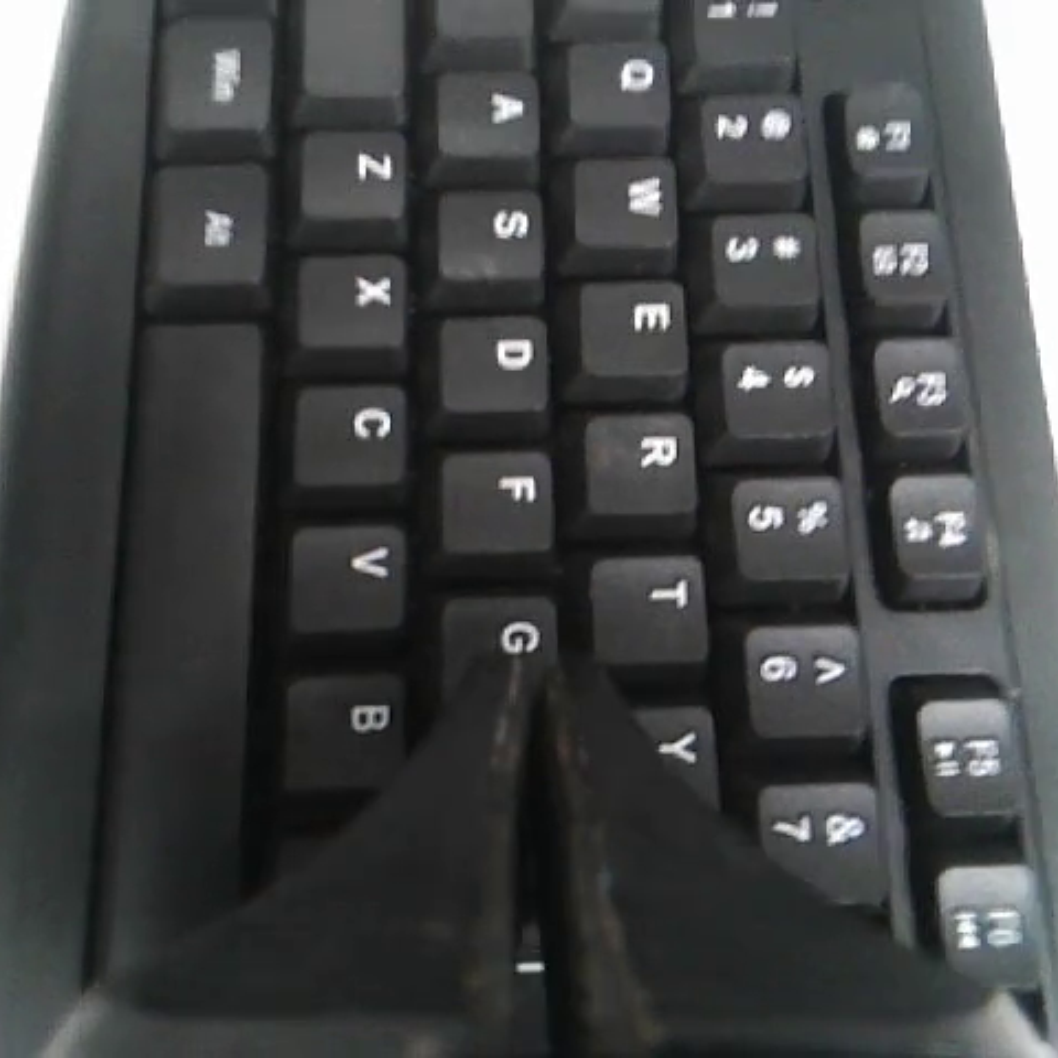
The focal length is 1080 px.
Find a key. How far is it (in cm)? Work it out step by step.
Pixel: (206, 254)
Opposite edges: (206, 168), (206, 314)
Size in pixels = 314 − 168 = 146 px
Physical size ≈ 2.1 cm
Depth = focal length × physical size / size in pixels = 1080 × 2.1 / 146 = 15.5 cm
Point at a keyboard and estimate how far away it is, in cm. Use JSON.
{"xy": [457, 329], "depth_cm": 14.8}
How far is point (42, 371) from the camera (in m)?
0.15
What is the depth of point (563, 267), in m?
0.15
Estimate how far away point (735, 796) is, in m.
0.13
